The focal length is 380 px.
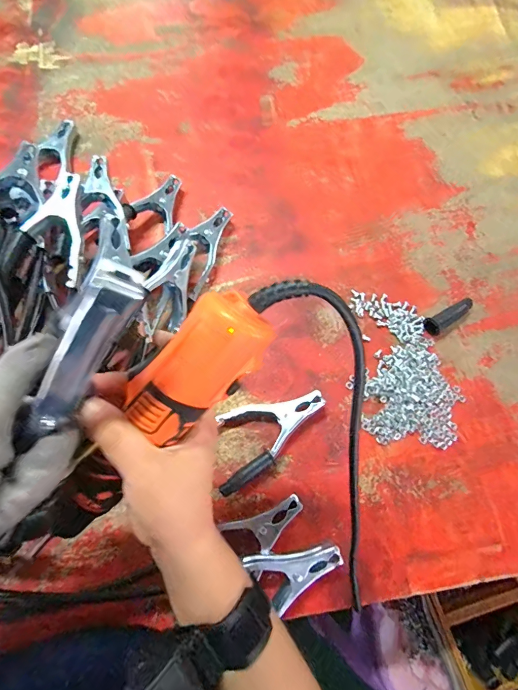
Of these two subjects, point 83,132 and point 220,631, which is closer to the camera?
point 220,631

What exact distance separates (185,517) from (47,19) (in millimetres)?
831

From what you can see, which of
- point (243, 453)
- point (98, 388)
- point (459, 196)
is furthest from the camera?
point (459, 196)

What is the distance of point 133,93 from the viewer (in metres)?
0.576

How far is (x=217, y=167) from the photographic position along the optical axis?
544mm

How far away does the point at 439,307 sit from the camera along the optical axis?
1.530ft

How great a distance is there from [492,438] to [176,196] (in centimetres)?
48.7

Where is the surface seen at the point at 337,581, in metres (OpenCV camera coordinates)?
(0.078, 0.235, 0.375)

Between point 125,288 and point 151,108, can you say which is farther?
point 151,108

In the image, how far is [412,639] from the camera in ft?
2.010

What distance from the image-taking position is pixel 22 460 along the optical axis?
0.689 ft

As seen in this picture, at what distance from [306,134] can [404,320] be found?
310 millimetres

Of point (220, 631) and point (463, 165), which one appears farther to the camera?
point (463, 165)

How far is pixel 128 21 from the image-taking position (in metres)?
0.631

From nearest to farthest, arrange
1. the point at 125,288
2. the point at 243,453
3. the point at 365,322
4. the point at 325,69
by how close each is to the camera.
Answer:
1. the point at 125,288
2. the point at 243,453
3. the point at 365,322
4. the point at 325,69

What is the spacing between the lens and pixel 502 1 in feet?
2.113

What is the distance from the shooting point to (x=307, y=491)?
1.322 feet

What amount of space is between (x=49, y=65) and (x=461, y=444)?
81.3cm

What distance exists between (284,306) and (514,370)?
28.2cm

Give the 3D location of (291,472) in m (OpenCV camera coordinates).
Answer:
(0.035, 0.137, 0.406)

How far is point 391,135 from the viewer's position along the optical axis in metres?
0.553

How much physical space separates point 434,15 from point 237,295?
0.737 m

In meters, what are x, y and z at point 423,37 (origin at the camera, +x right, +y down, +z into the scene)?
(0.266, -0.497, 0.612)
